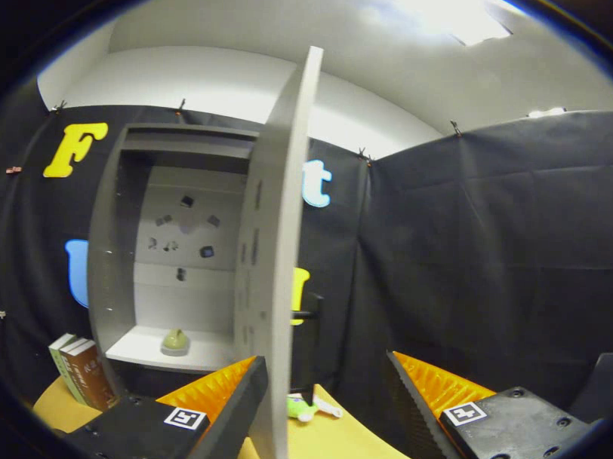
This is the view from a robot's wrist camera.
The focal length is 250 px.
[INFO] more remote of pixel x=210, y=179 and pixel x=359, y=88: pixel x=359, y=88
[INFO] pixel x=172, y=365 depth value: 425 millimetres
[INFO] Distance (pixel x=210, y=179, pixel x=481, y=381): 1174 millimetres
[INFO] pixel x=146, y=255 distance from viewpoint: 663 millimetres
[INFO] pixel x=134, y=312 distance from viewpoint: 602 millimetres
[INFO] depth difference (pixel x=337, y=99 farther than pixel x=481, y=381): 809 millimetres
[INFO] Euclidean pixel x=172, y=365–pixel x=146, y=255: 405 millimetres
